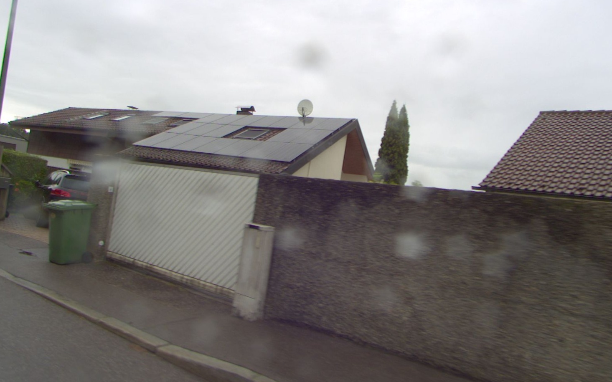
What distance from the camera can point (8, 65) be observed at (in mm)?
10167

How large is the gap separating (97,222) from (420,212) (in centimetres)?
595

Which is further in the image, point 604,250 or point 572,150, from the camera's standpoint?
point 572,150

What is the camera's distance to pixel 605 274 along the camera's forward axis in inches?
134

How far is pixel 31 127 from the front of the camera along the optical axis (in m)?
24.1

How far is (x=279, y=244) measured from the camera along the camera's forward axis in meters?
5.26

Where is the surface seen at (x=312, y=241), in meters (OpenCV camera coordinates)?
(0.08, 0.59, 4.98)

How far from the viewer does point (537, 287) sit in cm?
366

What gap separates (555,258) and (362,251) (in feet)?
6.09

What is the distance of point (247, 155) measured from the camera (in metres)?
15.0

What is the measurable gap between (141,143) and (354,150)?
375 inches

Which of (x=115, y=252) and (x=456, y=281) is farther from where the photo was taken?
(x=115, y=252)

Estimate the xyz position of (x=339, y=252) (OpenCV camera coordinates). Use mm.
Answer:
(387, 687, 4762)

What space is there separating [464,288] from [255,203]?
10.2 feet

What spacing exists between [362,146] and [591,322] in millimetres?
16320

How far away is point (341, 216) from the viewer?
481 cm

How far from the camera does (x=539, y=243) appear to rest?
372 centimetres

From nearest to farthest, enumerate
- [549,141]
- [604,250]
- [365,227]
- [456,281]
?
[604,250] < [456,281] < [365,227] < [549,141]

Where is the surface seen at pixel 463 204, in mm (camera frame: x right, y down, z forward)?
(1569, 131, 4108)

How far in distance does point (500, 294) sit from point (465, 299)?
31 cm

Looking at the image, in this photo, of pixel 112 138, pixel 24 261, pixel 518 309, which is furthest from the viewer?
pixel 112 138

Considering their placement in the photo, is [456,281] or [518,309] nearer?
[518,309]

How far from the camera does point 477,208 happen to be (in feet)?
13.2
